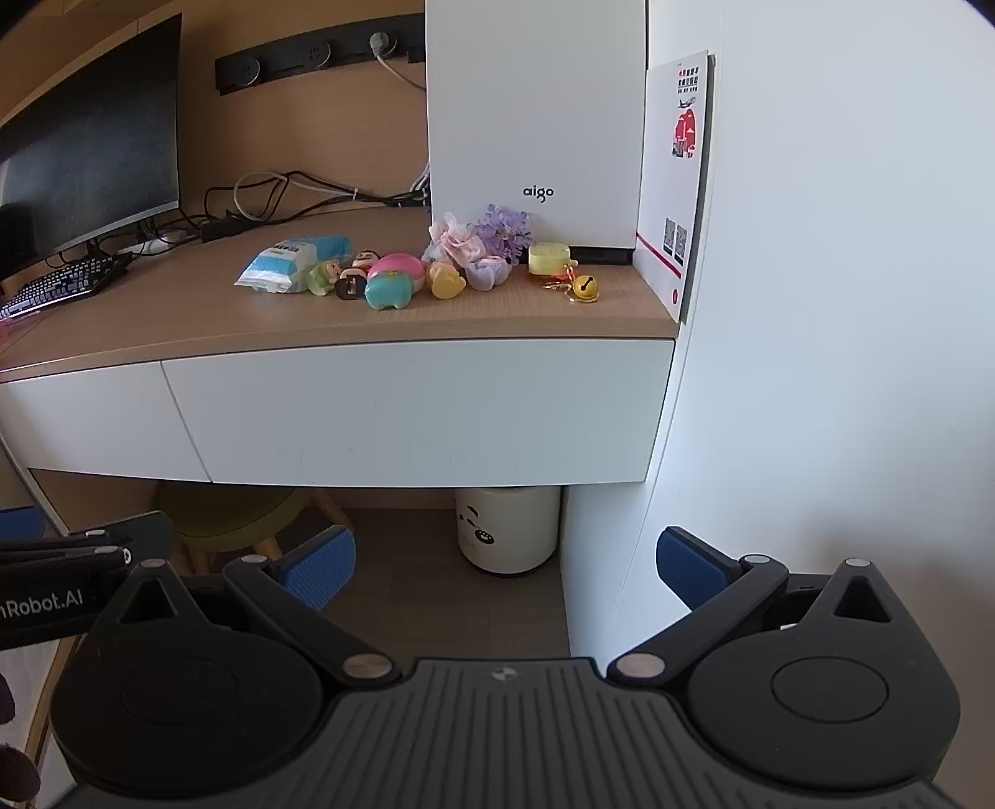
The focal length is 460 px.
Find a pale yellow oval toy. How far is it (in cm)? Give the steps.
Position in the image: (547, 257)
Endpoints: (528, 259), (571, 259)
Apparent span = 571 − 528 = 43 px
Real span ≈ 4.0 cm
Distance from the camera = focal length × real span ÷ apparent span = 460 × 4.0 ÷ 43 = 42.8 cm
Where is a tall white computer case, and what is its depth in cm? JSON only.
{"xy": [536, 88], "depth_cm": 36.1}
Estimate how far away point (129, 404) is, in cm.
38.1
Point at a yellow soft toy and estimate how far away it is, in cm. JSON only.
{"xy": [447, 282], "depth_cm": 38.1}
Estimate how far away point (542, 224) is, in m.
0.447
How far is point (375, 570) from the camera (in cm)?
109.1
